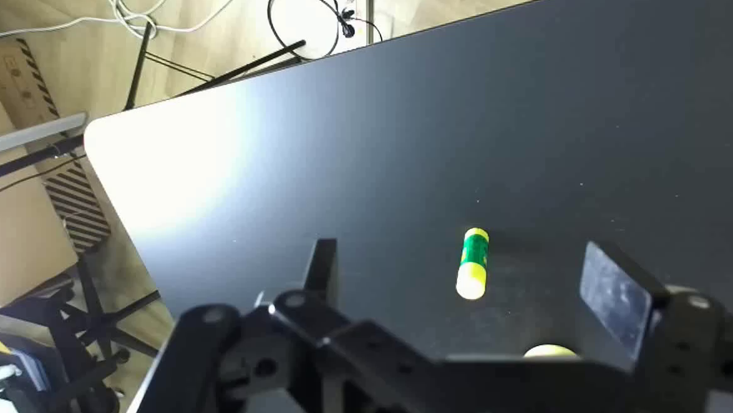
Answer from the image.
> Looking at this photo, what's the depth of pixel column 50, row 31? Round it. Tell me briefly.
Around 1.97 m.
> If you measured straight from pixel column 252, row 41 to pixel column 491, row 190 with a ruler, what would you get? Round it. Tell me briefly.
About 1.40 m apart.
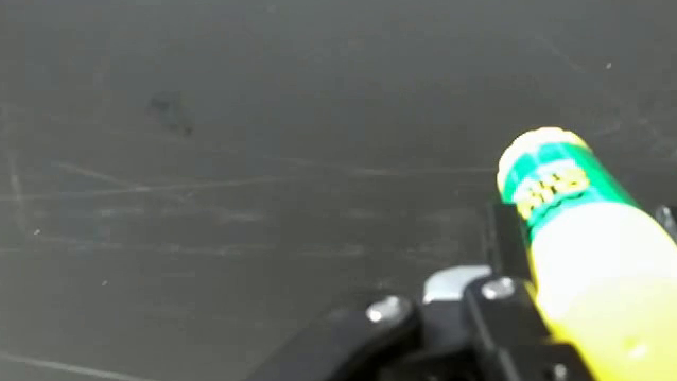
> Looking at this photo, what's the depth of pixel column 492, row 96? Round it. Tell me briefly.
Around 0.28 m.
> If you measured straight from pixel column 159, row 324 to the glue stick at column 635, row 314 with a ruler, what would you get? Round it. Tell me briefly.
About 0.27 m apart.
